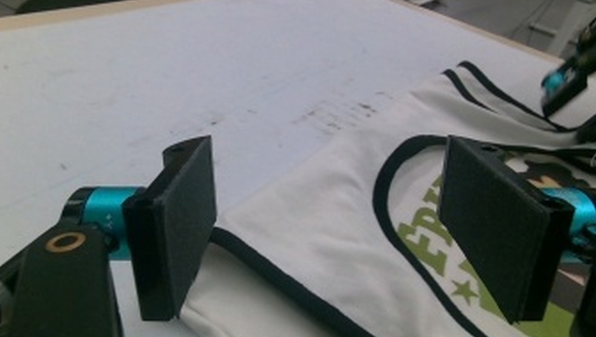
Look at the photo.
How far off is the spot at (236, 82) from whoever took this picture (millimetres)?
Approximately 313 mm
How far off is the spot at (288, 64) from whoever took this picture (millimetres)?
Approximately 354 mm
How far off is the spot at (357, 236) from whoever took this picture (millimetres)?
Approximately 206 mm
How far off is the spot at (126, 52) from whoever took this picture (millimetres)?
Approximately 322 mm
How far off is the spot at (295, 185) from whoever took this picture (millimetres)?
Approximately 229 mm
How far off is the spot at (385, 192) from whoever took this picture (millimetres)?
Approximately 233 mm
